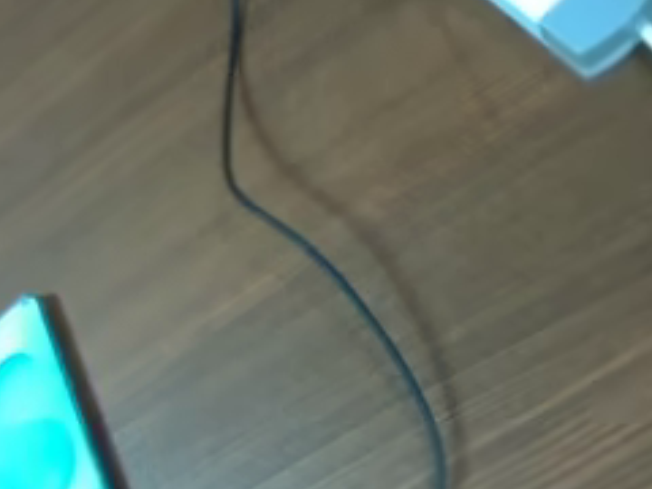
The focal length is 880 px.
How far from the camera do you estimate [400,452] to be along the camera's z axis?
393 millimetres

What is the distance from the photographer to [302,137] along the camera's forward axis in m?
0.47

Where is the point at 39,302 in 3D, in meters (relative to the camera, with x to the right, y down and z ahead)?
(-0.163, 0.033, 0.511)

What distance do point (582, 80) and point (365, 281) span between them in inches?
5.52

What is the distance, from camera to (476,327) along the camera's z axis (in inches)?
15.51

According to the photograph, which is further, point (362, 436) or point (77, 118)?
point (77, 118)

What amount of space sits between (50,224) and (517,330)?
11.72 inches

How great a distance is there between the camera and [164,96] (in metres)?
0.53

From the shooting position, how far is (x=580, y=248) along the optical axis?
1.257 ft

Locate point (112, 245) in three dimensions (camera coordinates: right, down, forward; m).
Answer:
(-0.121, 0.000, 0.510)

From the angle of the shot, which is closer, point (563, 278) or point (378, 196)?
point (563, 278)

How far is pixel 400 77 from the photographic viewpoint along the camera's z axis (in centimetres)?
45.3

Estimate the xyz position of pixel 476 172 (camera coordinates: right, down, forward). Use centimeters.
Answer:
(7.2, -3.4, 41.7)

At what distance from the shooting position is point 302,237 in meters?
0.45

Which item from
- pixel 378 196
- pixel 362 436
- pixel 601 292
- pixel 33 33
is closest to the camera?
pixel 601 292

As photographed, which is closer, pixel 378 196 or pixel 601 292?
pixel 601 292

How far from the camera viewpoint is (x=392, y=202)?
1.423 ft

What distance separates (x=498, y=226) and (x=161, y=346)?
18.9 centimetres

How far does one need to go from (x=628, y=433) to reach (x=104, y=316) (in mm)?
285

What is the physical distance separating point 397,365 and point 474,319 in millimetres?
41

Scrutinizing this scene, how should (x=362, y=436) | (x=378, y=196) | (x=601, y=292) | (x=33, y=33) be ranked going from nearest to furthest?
1. (x=601, y=292)
2. (x=362, y=436)
3. (x=378, y=196)
4. (x=33, y=33)

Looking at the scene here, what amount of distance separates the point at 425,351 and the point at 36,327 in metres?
0.23

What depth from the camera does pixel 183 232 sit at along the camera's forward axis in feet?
1.60
